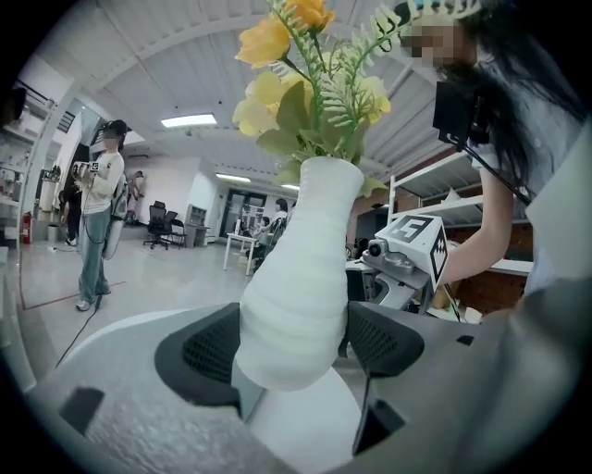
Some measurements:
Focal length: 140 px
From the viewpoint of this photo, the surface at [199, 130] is 2.32 metres away.
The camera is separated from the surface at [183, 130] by 2.18 metres.
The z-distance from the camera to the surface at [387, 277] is 0.15 metres.
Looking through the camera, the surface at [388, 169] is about 2.61 metres away.
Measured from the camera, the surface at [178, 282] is 1.58 metres away.
